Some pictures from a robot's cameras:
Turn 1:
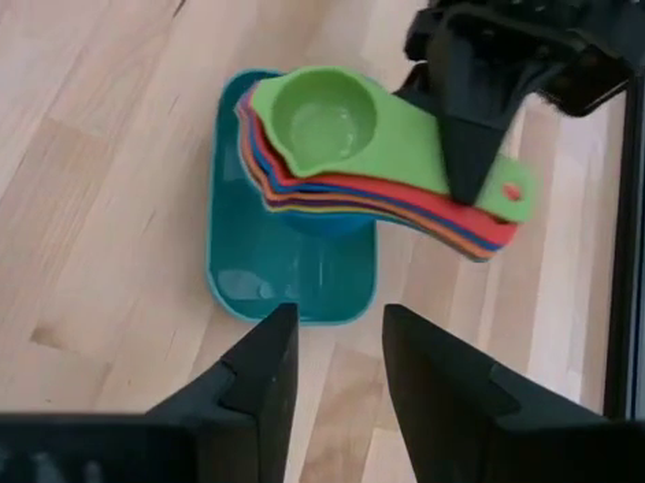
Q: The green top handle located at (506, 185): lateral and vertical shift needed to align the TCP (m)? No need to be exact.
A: Right by 0.08 metres, up by 0.01 metres.
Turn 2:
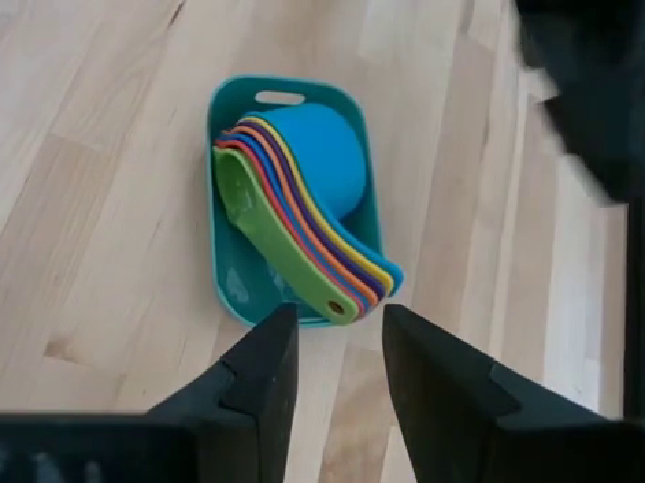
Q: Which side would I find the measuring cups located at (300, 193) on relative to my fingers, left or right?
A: Left.
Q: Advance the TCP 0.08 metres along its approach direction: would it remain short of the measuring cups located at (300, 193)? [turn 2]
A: Yep.
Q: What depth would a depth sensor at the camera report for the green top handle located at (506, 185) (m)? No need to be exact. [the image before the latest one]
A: 0.20 metres.
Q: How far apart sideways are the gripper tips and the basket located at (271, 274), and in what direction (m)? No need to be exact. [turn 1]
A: Left by 0.03 metres.
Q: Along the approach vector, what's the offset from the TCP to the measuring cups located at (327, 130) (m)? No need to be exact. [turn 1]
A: 0.12 metres.
